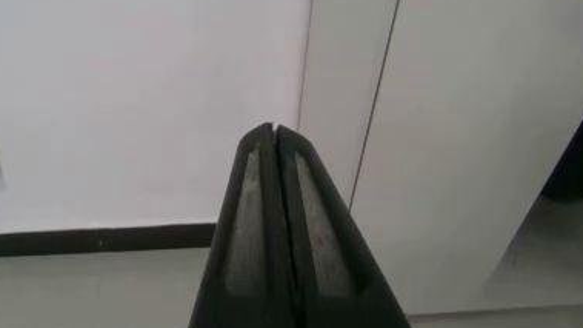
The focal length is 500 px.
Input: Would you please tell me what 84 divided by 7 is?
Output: It is 12.
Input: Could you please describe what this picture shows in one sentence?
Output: A dark gripper with its fingers together points towards a plain white wall and a pale upright panel, with a light floor below.
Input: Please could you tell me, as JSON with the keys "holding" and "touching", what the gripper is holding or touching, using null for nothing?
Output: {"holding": null, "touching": null}
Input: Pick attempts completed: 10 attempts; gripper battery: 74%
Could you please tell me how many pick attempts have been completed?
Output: 10 pick attempts have been completed.
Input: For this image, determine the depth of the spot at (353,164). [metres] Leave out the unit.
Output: 0.656
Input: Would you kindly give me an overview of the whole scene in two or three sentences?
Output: The view looks past a gripper's dark fingers towards a white wall with a dark strip along its base. To the right stands a large pale grey or white panel with a thin dark seam running down it. A light-coloured floor is visible at the bottom, and part of something black appears at the right edge.
